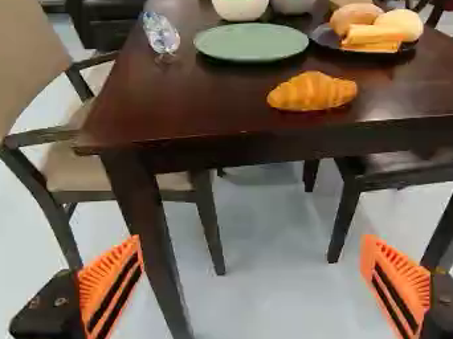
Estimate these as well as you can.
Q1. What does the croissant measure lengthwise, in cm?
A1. Along its longest axis, the croissant measures 14.1cm.

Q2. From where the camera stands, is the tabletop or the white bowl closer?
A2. Of the tabletop and the white bowl, the camera is closer to the tabletop.

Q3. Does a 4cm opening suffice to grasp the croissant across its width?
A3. No.

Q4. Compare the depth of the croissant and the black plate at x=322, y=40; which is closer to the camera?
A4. Looking at the croissant and the black plate at x=322, y=40, what sits nearer the lens is the croissant.

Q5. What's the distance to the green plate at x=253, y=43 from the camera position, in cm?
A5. The distance between the lens and the green plate at x=253, y=43 is 72.2cm.

